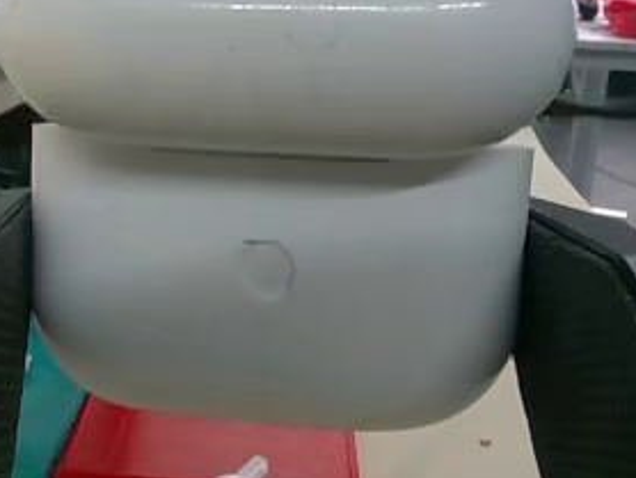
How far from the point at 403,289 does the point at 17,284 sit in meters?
0.04

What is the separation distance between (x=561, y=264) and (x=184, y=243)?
0.117ft

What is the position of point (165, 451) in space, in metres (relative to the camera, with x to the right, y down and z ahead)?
(-0.044, 0.062, 0.264)

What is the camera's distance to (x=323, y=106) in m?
0.08

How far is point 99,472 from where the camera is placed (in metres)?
0.22

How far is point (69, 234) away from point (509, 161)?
44mm

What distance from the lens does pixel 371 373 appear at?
3.54 inches

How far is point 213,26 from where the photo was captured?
0.254 ft

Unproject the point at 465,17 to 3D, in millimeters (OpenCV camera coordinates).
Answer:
(13, -19, 78)

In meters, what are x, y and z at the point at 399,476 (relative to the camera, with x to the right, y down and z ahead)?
(0.025, 0.075, 0.299)

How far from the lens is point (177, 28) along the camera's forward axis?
78 millimetres

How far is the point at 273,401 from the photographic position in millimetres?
92

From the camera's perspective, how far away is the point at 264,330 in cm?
8.9

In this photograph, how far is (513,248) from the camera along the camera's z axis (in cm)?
9.2

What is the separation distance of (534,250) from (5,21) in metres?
0.06

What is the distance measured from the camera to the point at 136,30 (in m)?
0.08
